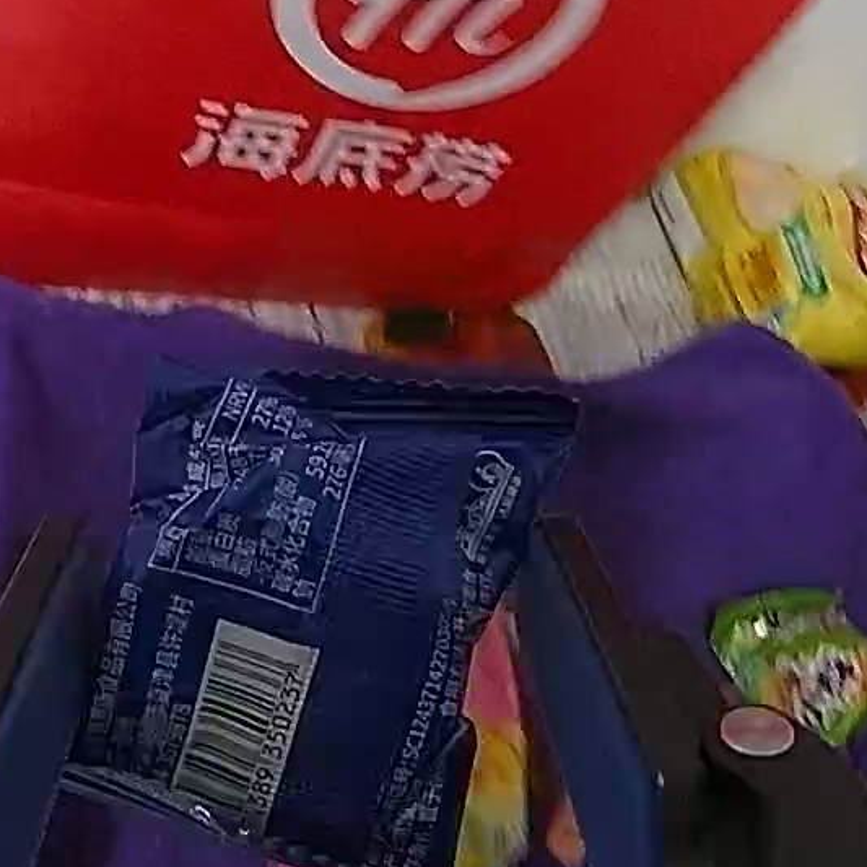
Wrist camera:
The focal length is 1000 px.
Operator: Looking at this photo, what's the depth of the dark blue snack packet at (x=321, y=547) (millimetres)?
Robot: That's 111 millimetres.
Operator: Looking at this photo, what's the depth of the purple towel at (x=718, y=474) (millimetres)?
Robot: That's 362 millimetres.
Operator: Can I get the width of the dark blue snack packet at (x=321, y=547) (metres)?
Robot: The dark blue snack packet at (x=321, y=547): about 0.043 metres.
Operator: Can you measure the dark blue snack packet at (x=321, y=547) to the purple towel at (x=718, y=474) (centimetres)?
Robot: Around 29.9 centimetres, point to point.
